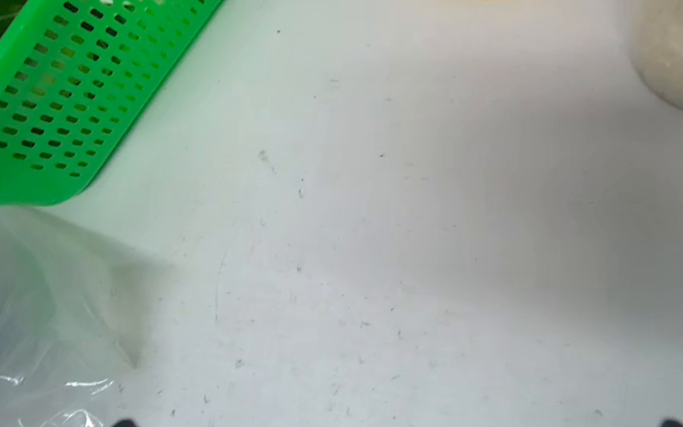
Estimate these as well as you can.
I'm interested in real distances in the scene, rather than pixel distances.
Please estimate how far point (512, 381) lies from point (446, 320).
A straight line from point (512, 381) to point (446, 320) would be 0.03 m long.
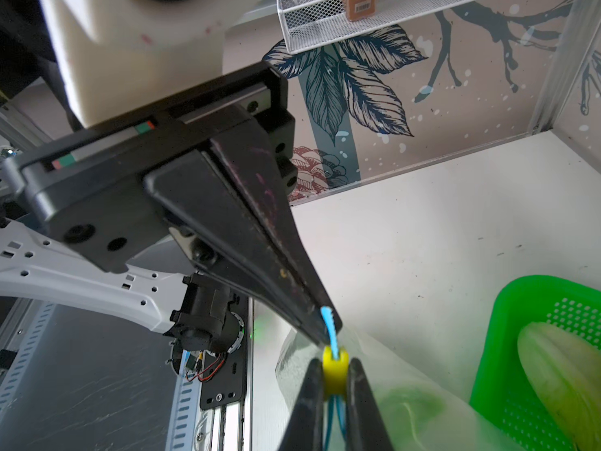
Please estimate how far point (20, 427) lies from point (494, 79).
A straight line from point (20, 427) to point (494, 79) would be 1.08 m long.
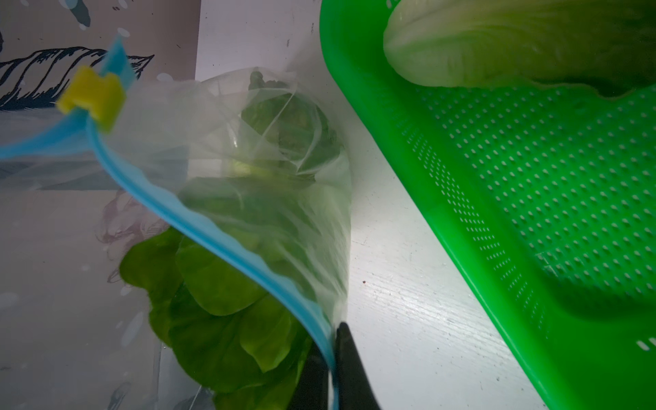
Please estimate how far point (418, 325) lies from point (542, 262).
A straight line from point (418, 325) to point (542, 262) would be 0.13 m long.
